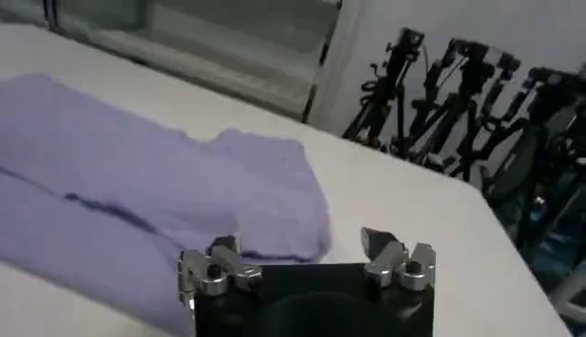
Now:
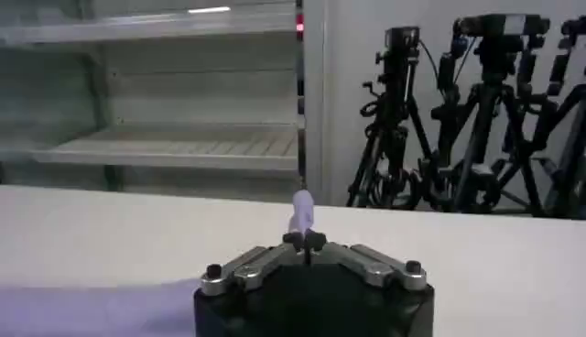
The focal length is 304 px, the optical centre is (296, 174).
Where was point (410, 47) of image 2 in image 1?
[413, 47]
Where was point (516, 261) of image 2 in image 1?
[414, 184]
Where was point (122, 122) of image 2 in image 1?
[158, 28]
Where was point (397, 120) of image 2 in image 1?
[386, 99]
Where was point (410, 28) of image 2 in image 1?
[416, 34]
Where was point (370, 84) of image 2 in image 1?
[376, 66]
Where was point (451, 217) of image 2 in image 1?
[392, 159]
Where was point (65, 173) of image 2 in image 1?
hidden
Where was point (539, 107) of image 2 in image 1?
[493, 127]
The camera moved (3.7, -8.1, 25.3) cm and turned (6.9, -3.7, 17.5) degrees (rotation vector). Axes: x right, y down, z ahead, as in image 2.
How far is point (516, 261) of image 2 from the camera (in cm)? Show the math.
Same point in image 1: (414, 184)
Lens distortion: small
Corrected for the turn = (414, 184) rotated by (-6.9, 3.7, -17.5) degrees = (441, 181)
Disparity in y = 181 - 261 = -80 px
Pixels from centre = 181 - 174 = 7 px
Depth = (focal length * move down - pixels from centre * move ahead) / disparity = (304 * (-8.1) - 7 * 25.3) / (-80) = (-2462.4 - 177.1) / (-80) = -2639.5 / (-80) = 33.0 cm
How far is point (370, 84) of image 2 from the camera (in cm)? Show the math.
Same point in image 1: (376, 66)
Lens distortion: small
Corrected for the turn = (376, 66) rotated by (-6.9, 3.7, -17.5) degrees = (363, 83)
Disparity in x = 363 - 370 = -7 px, too small to triangulate
Estimated depth: about 94.3 cm
